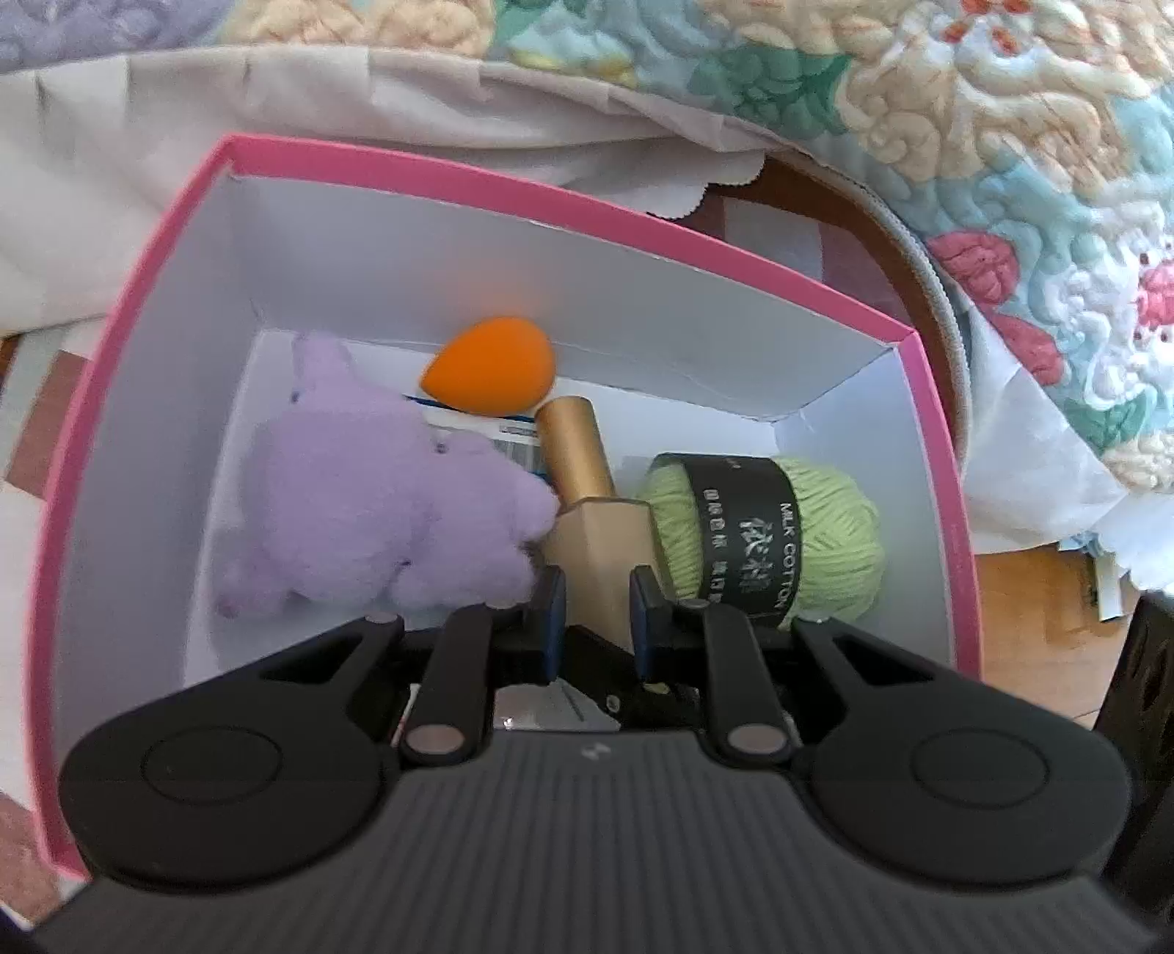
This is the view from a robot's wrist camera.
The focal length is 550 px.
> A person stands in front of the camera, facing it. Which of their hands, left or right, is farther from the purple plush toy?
left
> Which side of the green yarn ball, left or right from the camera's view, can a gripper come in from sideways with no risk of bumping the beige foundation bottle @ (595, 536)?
right
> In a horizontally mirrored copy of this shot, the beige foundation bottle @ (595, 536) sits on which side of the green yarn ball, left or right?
right
